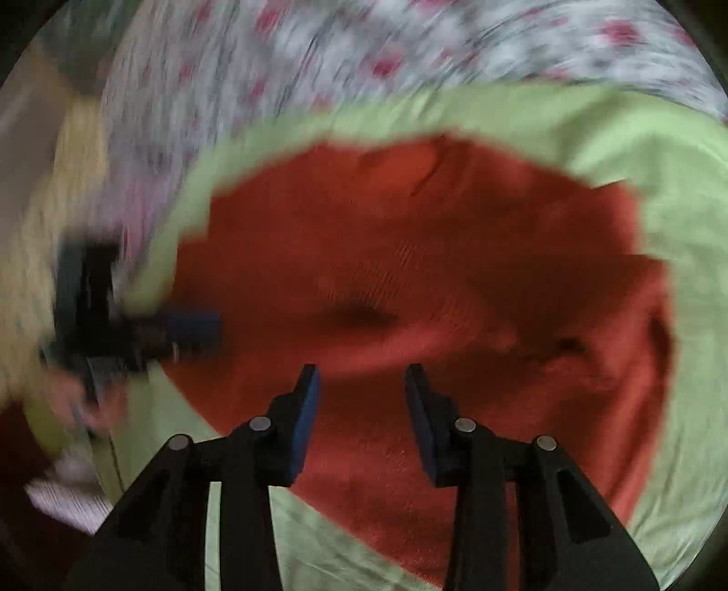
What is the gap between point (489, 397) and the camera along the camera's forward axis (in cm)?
12.3

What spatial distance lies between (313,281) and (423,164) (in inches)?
5.03

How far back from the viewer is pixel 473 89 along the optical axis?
0.640 ft

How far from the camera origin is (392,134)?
0.788ft

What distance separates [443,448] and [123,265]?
0.635 m

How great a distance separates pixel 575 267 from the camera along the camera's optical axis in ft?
0.390

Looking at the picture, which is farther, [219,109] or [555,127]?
[219,109]

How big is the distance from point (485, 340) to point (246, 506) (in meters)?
0.134

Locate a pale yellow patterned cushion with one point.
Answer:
[32,237]

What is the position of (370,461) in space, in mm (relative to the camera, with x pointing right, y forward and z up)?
(5, 136, -89)

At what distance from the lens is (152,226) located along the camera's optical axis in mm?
447

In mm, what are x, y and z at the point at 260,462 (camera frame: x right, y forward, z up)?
(-29, 67, -46)

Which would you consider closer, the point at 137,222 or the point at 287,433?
the point at 287,433

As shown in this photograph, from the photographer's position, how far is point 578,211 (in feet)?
0.401

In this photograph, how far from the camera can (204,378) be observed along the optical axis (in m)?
0.207

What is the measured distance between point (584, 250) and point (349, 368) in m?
0.156

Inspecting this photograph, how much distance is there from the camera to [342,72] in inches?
9.29

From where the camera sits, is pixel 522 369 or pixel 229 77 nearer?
pixel 522 369
